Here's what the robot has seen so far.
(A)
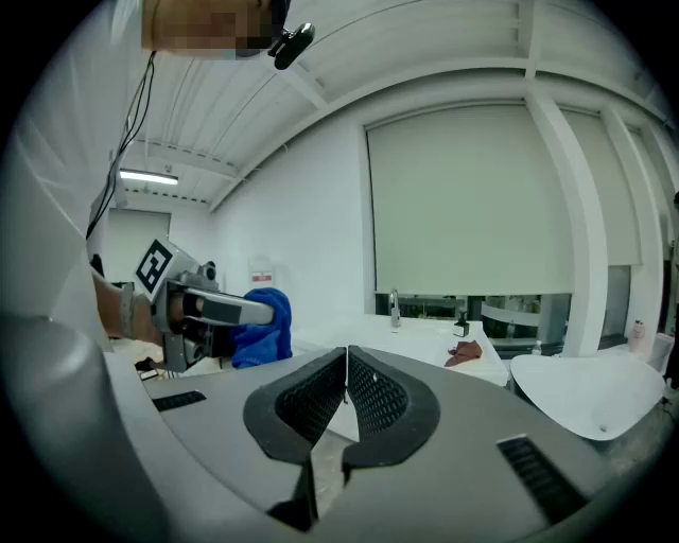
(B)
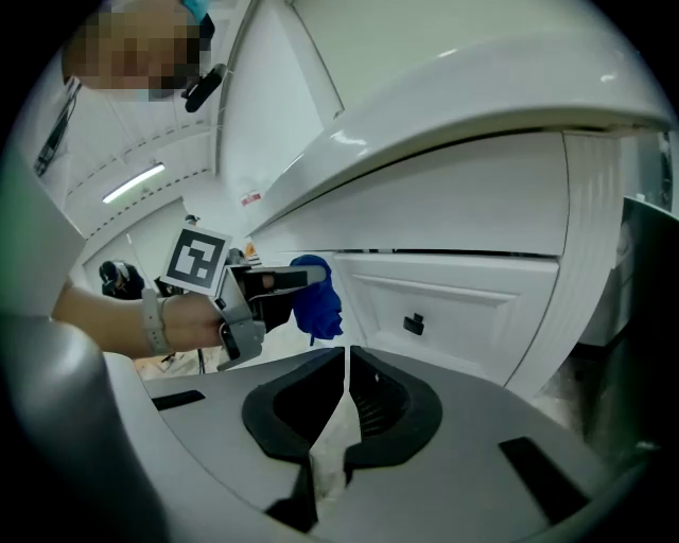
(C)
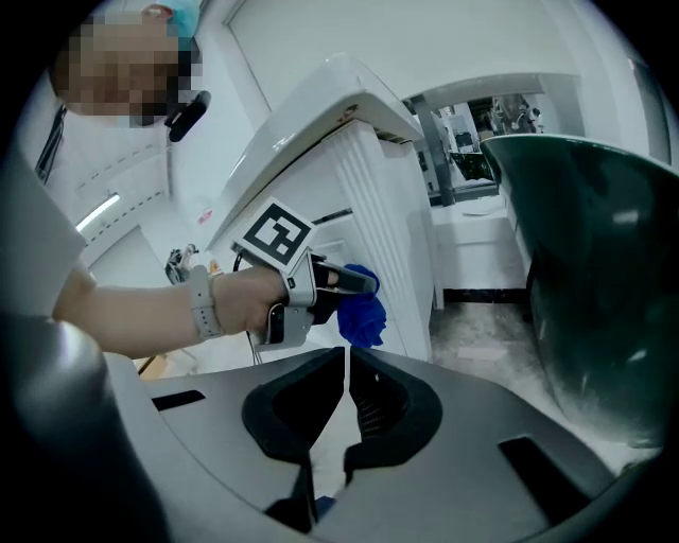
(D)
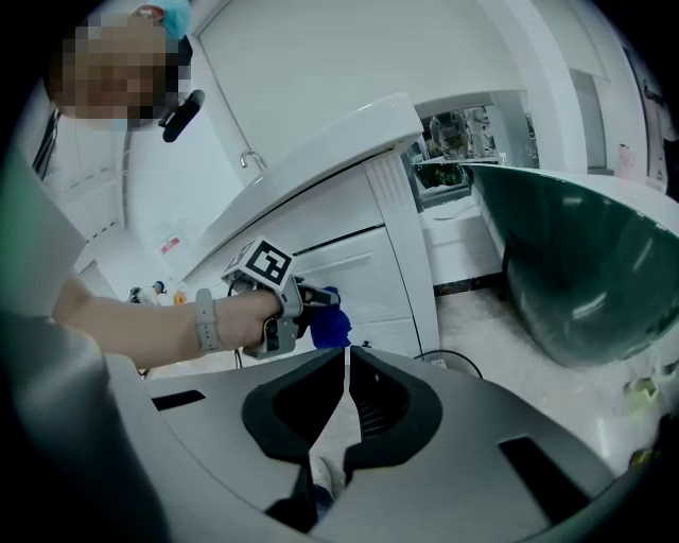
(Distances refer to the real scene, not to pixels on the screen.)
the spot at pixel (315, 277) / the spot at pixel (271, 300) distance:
0.14 m
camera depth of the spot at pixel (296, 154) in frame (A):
1.63 m
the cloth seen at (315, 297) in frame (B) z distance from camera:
0.21 m
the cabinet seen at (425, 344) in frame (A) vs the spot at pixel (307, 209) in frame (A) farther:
the spot at pixel (307, 209) in frame (A)
